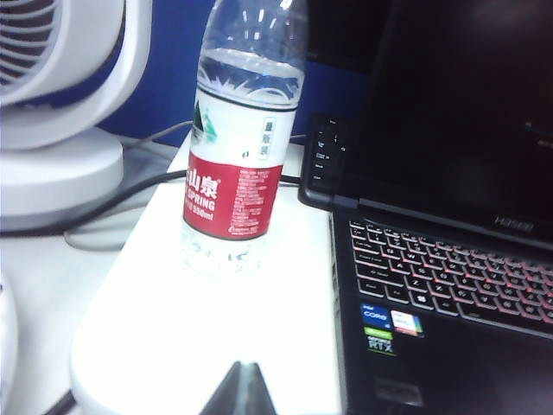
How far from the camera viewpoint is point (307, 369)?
0.209m

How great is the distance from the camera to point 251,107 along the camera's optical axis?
0.214 m

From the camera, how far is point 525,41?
320 millimetres

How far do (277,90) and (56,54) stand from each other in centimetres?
19.0

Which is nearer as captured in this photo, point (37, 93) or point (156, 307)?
point (156, 307)

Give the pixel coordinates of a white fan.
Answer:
(60, 104)

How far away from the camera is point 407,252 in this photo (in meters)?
0.325

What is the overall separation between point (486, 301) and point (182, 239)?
0.222m

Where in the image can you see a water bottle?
(243, 147)

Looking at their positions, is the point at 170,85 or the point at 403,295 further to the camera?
the point at 170,85

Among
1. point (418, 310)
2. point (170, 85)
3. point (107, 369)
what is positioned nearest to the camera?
point (107, 369)

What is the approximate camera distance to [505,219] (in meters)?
0.387

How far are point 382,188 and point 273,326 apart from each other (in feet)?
0.657

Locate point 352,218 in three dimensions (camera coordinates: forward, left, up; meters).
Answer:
(0.359, -0.063, -0.009)

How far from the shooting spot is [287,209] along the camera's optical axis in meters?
0.365

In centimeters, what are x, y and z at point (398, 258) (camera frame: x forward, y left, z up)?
(31.4, -9.2, -4.0)

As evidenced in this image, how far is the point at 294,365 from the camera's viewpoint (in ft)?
0.689

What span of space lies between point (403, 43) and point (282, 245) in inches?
7.59

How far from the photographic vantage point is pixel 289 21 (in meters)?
0.207
